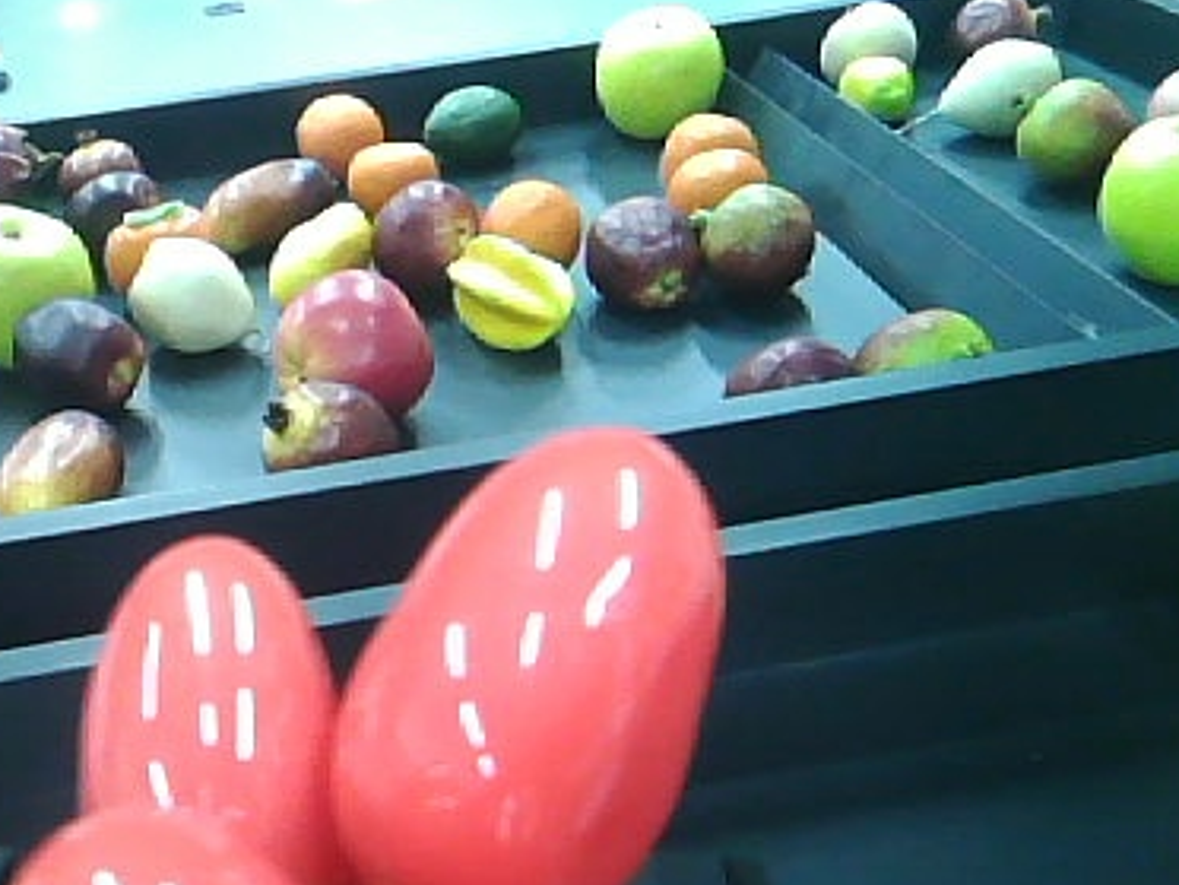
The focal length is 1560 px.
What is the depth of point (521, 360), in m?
1.078
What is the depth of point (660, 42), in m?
1.360
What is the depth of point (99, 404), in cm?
104.6
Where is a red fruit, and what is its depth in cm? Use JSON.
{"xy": [524, 699], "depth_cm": 10.4}
